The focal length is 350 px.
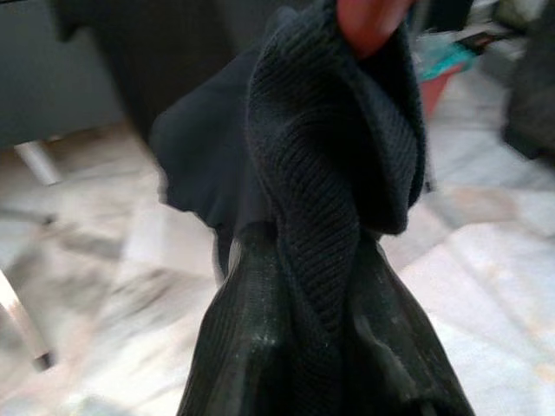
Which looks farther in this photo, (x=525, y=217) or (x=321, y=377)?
(x=525, y=217)

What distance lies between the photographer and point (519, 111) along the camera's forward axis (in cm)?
93.7

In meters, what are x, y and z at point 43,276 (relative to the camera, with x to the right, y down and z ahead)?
(-0.563, 0.159, 0.826)

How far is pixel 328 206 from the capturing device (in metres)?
0.06

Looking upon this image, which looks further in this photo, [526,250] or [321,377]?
[526,250]

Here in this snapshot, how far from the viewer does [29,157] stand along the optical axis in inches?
36.48

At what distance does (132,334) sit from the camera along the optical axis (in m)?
0.74

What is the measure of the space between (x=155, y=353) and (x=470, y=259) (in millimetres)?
733

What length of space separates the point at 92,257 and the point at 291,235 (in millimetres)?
922

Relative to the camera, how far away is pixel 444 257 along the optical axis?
2.702 ft

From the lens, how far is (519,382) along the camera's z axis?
25.92 inches

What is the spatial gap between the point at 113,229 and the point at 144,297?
0.724ft

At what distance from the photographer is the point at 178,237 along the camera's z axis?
0.88 metres

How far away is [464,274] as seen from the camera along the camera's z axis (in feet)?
2.62

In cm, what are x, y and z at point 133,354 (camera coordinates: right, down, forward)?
(-30.5, 29.9, 71.9)

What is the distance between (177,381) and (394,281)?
2.413 feet

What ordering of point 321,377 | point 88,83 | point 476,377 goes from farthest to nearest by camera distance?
1. point 88,83
2. point 476,377
3. point 321,377

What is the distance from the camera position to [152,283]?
0.81 m

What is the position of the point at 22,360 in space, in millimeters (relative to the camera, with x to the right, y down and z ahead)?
(-532, 311, 719)

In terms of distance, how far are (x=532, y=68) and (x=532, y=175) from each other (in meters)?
0.28

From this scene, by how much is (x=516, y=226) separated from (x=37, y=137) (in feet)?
3.92

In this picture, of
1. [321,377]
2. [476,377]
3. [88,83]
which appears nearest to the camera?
[321,377]

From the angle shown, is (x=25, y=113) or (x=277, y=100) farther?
(x=25, y=113)
